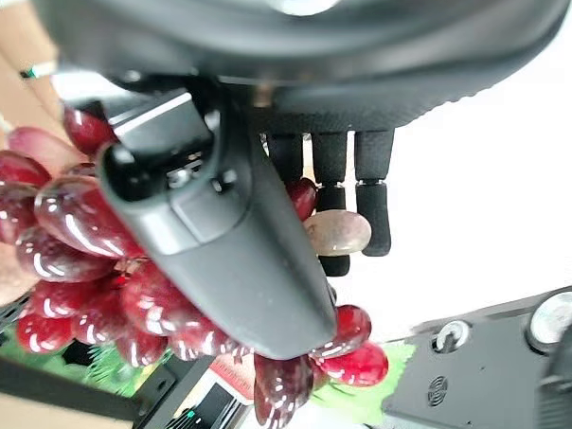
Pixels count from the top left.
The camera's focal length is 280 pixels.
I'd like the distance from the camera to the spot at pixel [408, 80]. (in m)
0.054 meters
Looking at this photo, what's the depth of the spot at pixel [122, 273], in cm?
10.2 centimeters
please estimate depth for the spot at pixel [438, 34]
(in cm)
4.5 centimeters
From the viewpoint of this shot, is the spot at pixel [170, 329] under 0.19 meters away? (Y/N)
Y
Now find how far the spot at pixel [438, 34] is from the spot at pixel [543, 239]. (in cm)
83.7 centimeters
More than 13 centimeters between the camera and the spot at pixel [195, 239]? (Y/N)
N
